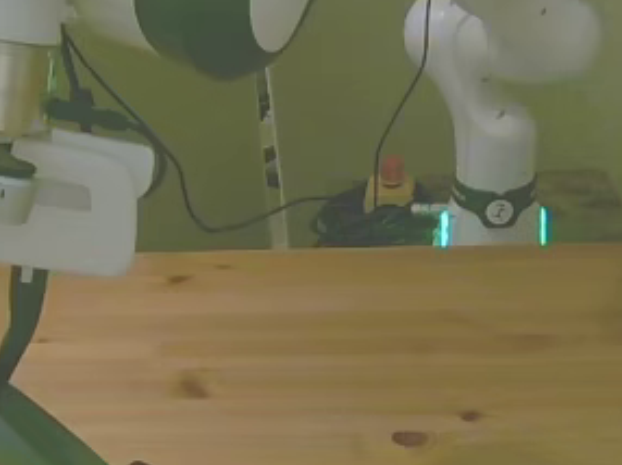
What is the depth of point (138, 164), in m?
0.490
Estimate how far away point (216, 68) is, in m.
0.462
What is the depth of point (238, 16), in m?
0.435
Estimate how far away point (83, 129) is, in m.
0.475
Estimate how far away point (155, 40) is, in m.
0.460
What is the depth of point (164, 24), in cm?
44.2
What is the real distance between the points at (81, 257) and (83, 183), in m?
0.043
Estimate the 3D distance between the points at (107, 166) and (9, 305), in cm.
10.4
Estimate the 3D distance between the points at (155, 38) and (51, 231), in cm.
12.3
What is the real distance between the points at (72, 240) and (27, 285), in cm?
4.1
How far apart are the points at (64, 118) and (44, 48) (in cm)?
4.5
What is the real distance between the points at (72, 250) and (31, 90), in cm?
9.3
